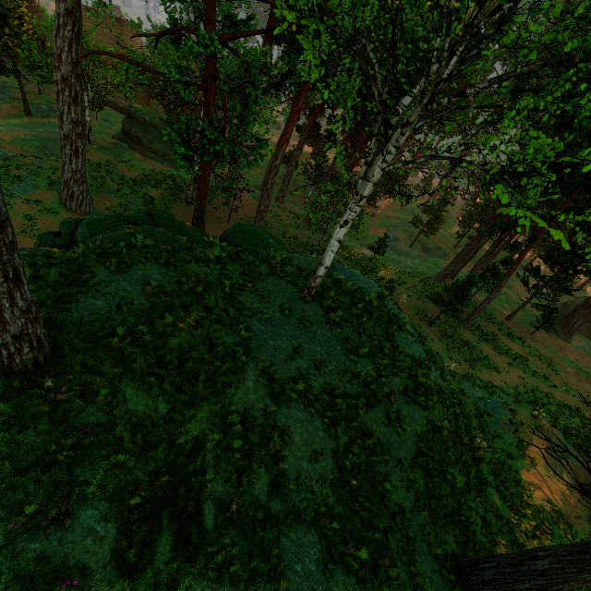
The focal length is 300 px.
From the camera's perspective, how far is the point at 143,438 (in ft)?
19.9

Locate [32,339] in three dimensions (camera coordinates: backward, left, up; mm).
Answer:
(-5895, 5241, -875)

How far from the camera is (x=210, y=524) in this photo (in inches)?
235

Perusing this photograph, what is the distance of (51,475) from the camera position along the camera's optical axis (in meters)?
5.18

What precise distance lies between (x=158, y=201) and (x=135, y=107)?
15.6 meters

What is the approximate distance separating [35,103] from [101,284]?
4751 centimetres

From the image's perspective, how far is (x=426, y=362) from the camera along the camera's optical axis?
41.9 feet

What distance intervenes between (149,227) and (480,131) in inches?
496

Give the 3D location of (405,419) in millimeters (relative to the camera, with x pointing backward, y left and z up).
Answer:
(-10344, -3863, -4348)

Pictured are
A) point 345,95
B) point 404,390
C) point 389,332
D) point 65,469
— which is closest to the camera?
point 65,469

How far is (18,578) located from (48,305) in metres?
5.35

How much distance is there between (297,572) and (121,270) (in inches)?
354

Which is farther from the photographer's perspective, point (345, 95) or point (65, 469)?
point (345, 95)

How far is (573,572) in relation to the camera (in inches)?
273

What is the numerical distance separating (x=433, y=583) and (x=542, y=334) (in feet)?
110

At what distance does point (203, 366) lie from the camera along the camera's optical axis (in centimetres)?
761

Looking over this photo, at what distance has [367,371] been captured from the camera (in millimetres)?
10359

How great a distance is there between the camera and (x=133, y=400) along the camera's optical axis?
650cm

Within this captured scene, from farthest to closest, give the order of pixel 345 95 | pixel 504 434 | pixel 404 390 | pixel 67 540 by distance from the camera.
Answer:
1. pixel 504 434
2. pixel 404 390
3. pixel 345 95
4. pixel 67 540

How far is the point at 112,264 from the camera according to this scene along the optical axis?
29.0ft

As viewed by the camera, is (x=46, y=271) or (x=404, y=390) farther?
(x=404, y=390)

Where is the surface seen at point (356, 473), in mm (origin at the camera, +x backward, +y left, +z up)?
(-8922, -1854, -5367)
